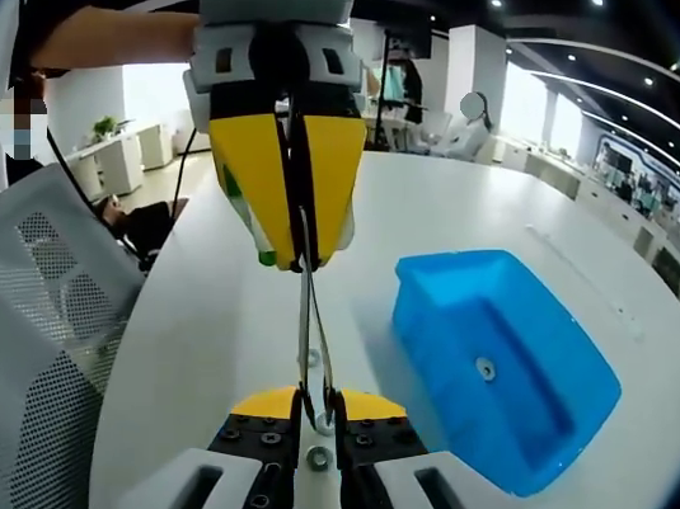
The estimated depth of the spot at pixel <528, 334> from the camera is 178 mm.
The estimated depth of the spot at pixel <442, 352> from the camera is 136 mm.
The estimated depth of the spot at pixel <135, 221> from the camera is 698 mm.
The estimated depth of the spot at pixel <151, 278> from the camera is 219 mm.
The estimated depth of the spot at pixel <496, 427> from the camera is 89 mm.
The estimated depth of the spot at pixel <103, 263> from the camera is 177 mm.
